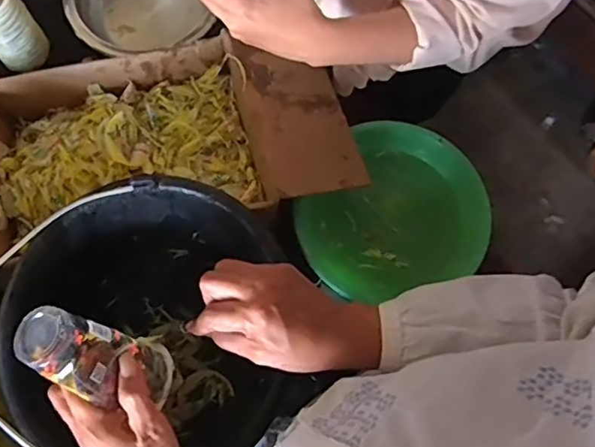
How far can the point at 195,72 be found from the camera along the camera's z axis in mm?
742

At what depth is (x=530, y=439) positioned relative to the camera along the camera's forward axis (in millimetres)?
281

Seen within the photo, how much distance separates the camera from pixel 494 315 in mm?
460

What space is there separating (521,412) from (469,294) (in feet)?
0.613

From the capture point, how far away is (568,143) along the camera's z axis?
160.6cm

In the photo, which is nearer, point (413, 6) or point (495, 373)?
point (495, 373)

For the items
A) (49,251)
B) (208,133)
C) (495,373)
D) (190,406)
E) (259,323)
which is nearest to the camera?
(495,373)

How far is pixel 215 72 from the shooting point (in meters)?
0.744

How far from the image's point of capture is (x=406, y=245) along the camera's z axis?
0.738m

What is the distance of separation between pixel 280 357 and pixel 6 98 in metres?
0.512

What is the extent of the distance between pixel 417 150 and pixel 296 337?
1.338 ft

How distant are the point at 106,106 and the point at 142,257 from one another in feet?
0.668

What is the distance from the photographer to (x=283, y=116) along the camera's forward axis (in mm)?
680

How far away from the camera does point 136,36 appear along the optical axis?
2.705ft

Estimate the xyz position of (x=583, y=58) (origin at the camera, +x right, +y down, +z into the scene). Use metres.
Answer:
(0.675, -0.394, 1.412)

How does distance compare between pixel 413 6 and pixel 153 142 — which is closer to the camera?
pixel 413 6

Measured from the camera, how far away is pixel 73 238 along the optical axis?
1.781 feet

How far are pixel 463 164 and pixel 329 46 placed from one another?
28.9cm

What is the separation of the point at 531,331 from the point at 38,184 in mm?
546

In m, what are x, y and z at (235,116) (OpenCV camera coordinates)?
(-0.082, -0.140, 0.729)

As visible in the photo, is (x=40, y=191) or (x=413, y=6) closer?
(x=413, y=6)

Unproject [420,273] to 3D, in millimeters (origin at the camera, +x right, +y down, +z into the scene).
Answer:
(150, 61, 724)

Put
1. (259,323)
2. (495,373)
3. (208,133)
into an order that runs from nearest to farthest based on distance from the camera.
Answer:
(495,373)
(259,323)
(208,133)
